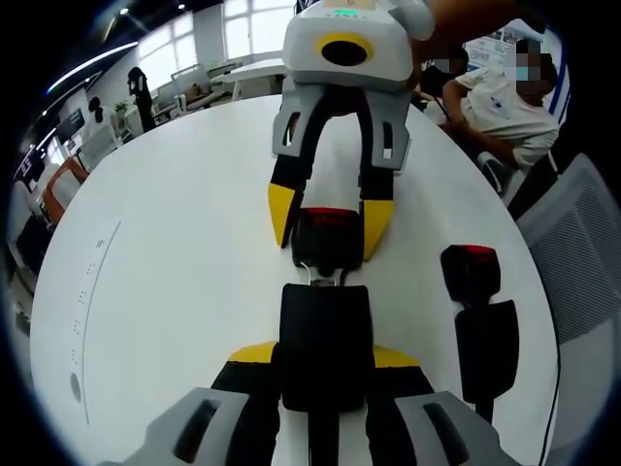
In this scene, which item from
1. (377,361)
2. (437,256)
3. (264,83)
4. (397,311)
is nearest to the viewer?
(377,361)

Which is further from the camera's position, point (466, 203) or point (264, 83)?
point (264, 83)

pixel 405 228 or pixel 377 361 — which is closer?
pixel 377 361

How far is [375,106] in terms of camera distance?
116 millimetres

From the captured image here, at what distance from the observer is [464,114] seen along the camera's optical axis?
24.24 inches

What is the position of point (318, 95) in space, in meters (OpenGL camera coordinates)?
(0.000, 0.112, -0.120)

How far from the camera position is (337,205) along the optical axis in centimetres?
19.1

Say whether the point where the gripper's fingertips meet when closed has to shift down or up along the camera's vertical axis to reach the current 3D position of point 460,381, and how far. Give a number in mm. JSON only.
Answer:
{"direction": "down", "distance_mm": 38}

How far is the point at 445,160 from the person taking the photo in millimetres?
261

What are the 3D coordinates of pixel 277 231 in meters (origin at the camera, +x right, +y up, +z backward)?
(-0.033, 0.015, -0.159)

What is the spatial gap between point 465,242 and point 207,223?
0.256 m

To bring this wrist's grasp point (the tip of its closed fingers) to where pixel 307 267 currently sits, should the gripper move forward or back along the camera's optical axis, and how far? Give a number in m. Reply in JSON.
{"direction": "forward", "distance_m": 0.033}

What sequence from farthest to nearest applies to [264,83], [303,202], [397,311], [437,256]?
[264,83], [303,202], [437,256], [397,311]

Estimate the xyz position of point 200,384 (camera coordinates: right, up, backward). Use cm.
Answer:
(-8.1, -9.2, -10.1)

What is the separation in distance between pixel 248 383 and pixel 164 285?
129mm

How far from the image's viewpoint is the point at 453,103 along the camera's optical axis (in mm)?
635

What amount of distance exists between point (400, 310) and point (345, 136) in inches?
10.12

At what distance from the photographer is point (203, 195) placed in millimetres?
199

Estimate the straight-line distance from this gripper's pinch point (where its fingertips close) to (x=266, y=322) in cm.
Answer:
4.3

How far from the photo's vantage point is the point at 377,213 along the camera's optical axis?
0.141m

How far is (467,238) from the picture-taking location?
175mm

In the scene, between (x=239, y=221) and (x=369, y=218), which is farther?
(x=239, y=221)

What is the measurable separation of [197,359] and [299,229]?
4.77 inches

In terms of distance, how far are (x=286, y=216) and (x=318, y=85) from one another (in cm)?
10.4

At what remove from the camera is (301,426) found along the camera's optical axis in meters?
0.092

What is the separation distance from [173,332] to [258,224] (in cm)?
11.7

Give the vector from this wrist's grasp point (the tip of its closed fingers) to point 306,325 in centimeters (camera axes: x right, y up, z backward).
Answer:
(-1.0, 2.0, 1.5)
